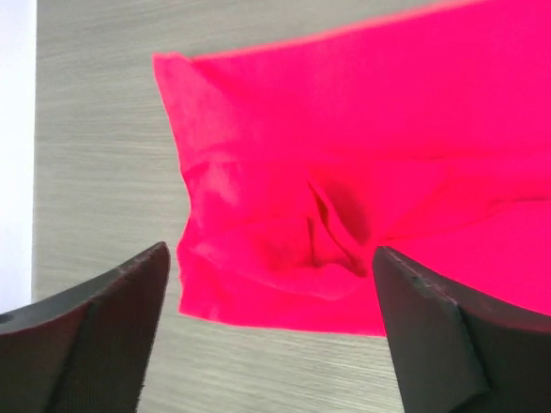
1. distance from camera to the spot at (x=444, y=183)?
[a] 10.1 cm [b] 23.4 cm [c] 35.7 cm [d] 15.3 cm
b
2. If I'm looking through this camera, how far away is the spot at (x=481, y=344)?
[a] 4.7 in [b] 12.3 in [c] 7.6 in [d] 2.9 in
d
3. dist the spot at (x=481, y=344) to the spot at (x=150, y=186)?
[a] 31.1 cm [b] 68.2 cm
a
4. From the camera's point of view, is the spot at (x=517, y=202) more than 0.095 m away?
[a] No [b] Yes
b
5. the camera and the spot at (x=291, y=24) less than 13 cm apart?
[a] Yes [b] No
b
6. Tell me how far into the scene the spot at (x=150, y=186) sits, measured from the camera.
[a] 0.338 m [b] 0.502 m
a
